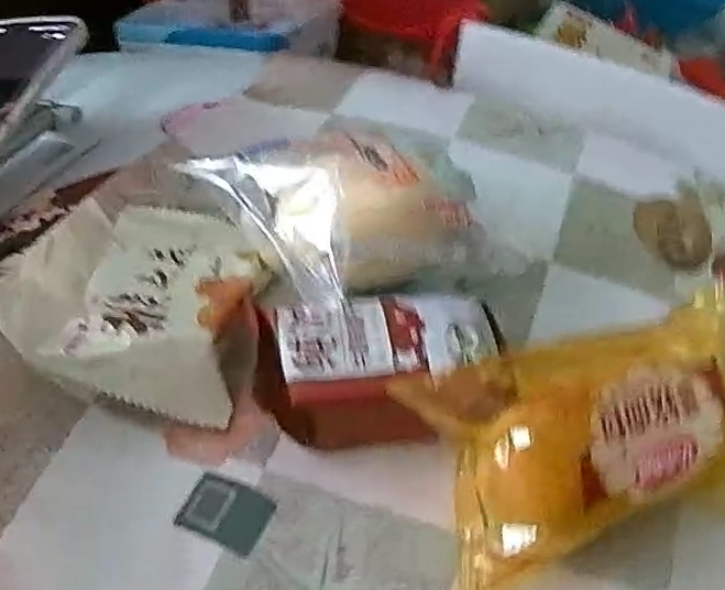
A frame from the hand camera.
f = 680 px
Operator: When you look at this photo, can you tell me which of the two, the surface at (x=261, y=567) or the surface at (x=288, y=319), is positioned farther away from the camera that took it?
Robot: The surface at (x=288, y=319).
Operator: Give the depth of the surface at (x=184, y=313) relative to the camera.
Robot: 20.7 centimetres.
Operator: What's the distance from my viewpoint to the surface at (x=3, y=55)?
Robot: 28.5 centimetres.
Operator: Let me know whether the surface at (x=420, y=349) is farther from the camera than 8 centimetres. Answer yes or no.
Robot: Yes.
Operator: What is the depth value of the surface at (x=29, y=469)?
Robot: 18.1 centimetres.
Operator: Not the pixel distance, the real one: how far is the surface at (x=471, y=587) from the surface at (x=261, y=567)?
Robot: 5.6 centimetres.
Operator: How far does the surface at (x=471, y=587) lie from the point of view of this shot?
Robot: 16.2 centimetres.
